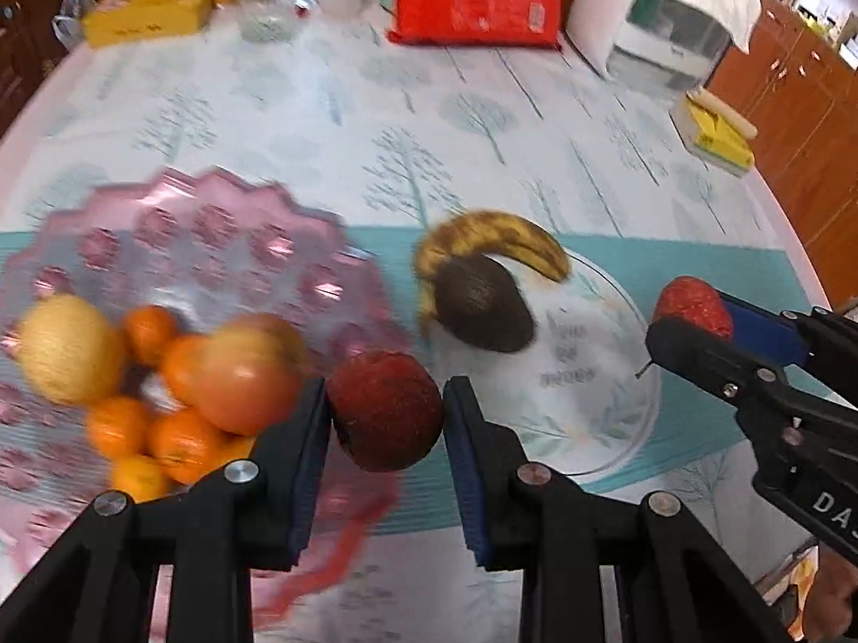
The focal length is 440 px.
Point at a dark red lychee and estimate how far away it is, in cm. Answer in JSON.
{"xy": [387, 421], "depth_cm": 10.3}
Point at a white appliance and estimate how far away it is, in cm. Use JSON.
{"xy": [662, 2], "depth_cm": 46.2}
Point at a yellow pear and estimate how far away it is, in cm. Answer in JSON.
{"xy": [71, 349], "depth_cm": 18.4}
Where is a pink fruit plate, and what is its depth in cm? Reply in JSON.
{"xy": [211, 231], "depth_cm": 28.1}
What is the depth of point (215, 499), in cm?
6.9
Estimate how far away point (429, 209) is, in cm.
37.6
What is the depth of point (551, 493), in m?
0.07
